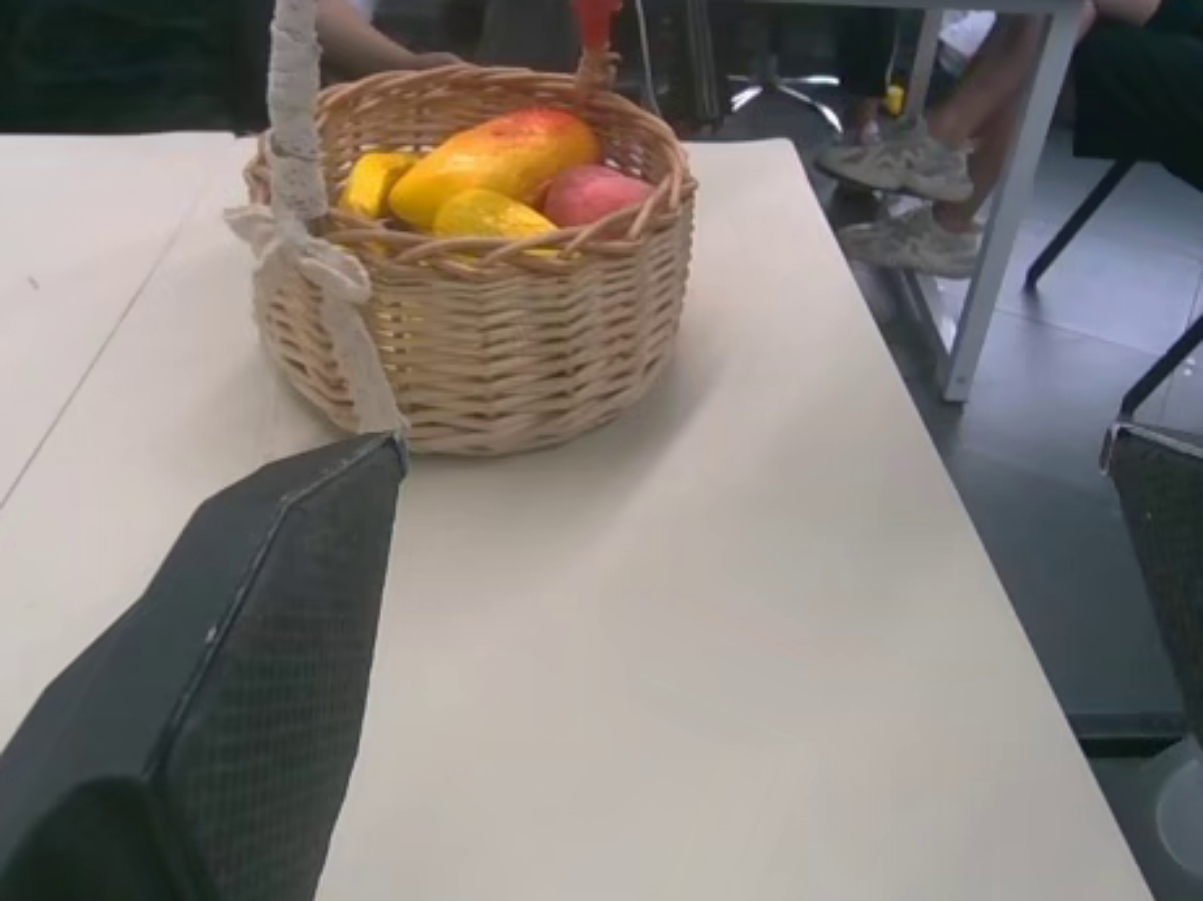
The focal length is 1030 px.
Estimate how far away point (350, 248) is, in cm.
35.6
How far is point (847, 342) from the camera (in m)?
0.500
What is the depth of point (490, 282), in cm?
36.3
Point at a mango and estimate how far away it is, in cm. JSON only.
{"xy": [516, 152], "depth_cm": 46.6}
